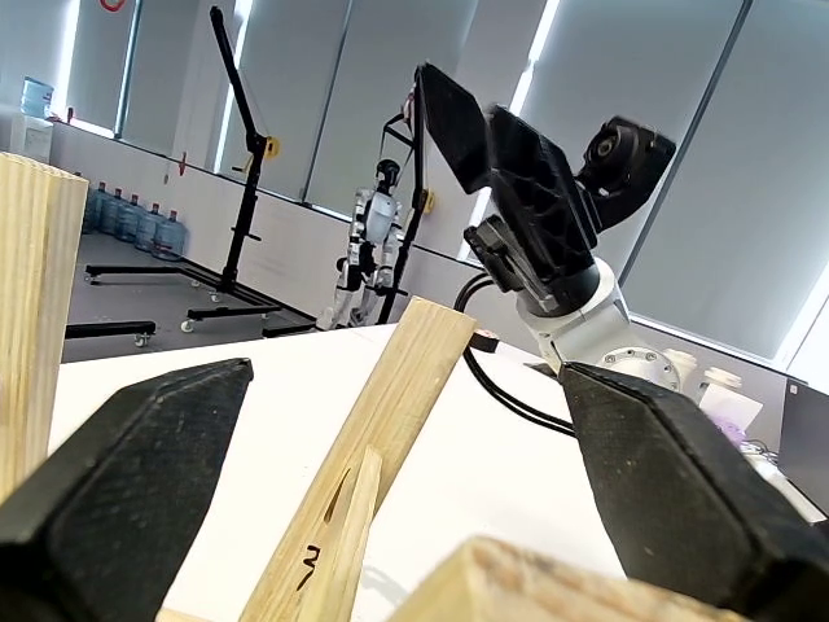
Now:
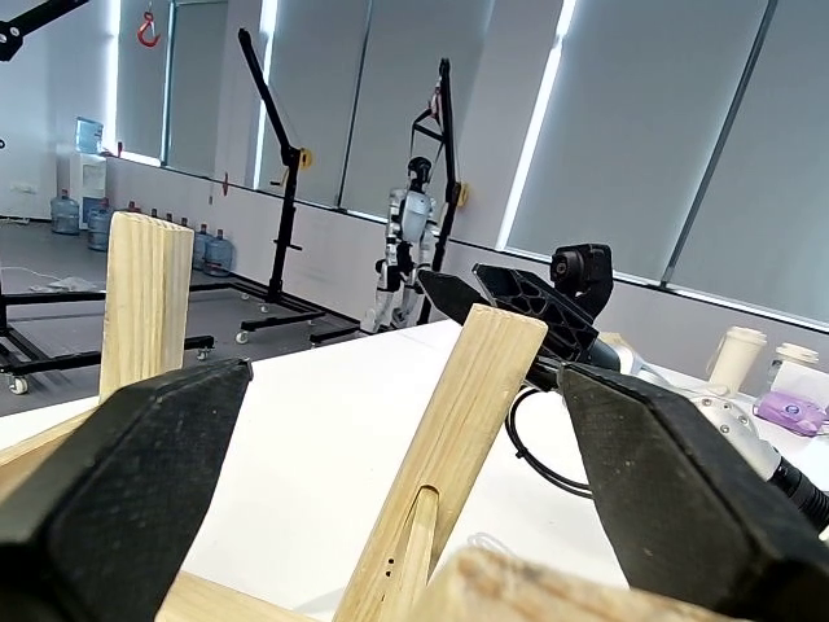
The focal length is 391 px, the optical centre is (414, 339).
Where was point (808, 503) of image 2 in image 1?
hidden
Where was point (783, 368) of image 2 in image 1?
[709, 390]
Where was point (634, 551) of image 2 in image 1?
on the gripper
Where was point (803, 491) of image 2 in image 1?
hidden
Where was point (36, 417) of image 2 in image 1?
out of view
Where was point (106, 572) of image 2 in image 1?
on the gripper
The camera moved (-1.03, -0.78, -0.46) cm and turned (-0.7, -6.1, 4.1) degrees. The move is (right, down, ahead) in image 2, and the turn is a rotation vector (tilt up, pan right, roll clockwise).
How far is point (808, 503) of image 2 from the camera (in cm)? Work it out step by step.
Same point in image 1: hidden, so can't triangulate
Estimated depth: about 28.2 cm
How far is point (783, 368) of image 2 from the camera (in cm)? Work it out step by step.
Same point in image 1: (709, 390)
Lens distortion: small
Without the rotation = (709, 390) rotated by (0.7, 6.1, -4.1) degrees = (783, 365)
Disparity in y = 365 - 368 = -3 px, too small to triangulate
Estimated depth: about 96.3 cm
